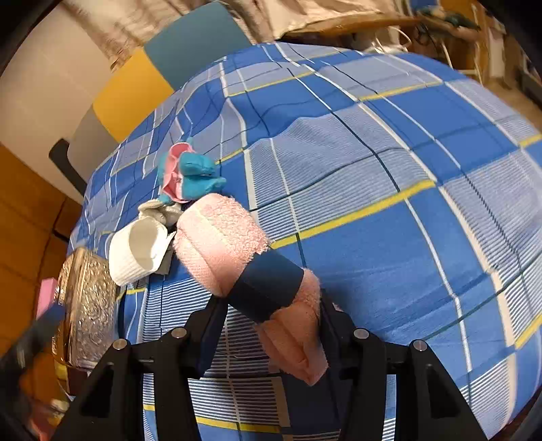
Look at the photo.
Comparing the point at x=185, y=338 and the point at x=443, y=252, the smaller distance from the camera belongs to the point at x=185, y=338.
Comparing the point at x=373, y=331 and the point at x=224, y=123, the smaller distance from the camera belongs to the point at x=373, y=331.
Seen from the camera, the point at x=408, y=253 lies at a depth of 4.9 inches.
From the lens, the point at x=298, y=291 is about 4.2 inches away.
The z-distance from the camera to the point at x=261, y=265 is 4.1 inches.
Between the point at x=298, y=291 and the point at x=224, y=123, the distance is 13.3 inches.
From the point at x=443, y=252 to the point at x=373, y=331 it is 3.0 inches.
